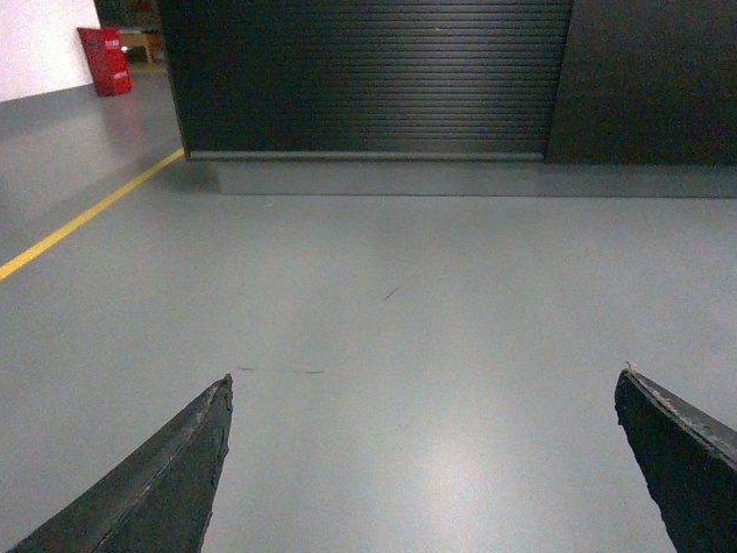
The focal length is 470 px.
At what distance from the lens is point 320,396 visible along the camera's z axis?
89.5cm

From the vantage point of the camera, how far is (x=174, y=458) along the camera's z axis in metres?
0.076

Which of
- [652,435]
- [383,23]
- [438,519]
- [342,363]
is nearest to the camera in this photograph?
[652,435]

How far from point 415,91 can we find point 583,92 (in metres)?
0.547

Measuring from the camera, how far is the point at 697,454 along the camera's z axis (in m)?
0.073

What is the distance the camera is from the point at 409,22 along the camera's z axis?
4.786 ft

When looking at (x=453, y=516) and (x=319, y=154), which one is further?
(x=319, y=154)

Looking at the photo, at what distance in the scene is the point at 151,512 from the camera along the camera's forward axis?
6.9 cm

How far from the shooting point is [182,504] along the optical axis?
0.078 metres

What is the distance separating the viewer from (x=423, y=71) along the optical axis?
60.04 inches

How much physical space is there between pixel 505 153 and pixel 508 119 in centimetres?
11.4

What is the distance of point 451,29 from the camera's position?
1460mm

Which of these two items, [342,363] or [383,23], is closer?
[342,363]

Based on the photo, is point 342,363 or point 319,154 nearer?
point 342,363

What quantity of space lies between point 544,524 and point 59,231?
167.6cm

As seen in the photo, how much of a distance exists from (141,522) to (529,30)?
1.678 meters

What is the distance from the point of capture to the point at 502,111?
156.9 centimetres

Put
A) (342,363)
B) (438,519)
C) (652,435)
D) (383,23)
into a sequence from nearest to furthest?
1. (652,435)
2. (438,519)
3. (342,363)
4. (383,23)

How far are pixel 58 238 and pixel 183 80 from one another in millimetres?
665

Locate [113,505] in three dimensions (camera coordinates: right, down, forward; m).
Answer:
(-0.037, 0.033, 0.067)

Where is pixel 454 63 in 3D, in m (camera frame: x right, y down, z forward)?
(0.278, -0.687, 1.507)

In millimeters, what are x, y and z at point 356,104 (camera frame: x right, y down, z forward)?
(-39, -582, 1585)
